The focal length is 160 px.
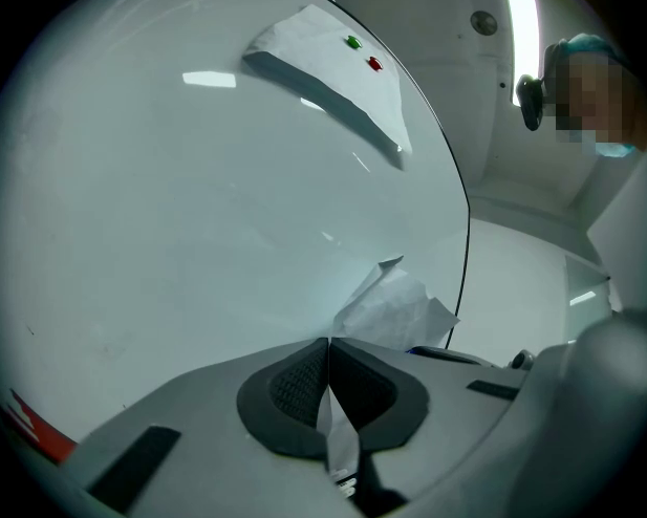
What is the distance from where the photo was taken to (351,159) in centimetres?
12.2

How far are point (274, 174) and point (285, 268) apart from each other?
58 mm

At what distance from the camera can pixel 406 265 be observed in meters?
0.171

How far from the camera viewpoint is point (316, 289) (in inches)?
4.13

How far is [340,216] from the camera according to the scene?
0.116 metres

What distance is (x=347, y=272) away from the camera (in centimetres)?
12.0

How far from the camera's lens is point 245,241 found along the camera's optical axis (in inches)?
3.16

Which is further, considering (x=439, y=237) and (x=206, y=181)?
(x=439, y=237)

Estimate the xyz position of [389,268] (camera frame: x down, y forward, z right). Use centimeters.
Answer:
(1.0, 14.9, 6.5)

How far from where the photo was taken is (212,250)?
71 millimetres

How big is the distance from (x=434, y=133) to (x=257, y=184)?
443 millimetres

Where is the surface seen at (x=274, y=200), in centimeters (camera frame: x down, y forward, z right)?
(-3.4, 8.8, -2.9)

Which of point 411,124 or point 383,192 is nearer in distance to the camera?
point 383,192

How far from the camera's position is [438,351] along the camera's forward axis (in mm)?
144

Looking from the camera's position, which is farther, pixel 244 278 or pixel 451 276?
pixel 451 276

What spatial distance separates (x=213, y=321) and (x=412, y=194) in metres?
0.237

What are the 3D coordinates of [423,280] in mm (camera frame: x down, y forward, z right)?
(30, 201, 141)

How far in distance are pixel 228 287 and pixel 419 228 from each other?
22.2cm

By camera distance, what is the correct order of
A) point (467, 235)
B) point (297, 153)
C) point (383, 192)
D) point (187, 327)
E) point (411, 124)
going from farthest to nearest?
point (467, 235) → point (411, 124) → point (383, 192) → point (297, 153) → point (187, 327)

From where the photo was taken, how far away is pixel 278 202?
0.090 meters

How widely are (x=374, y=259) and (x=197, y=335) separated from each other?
0.458ft

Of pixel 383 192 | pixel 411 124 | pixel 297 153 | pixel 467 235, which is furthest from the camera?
pixel 467 235

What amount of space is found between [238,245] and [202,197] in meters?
0.032
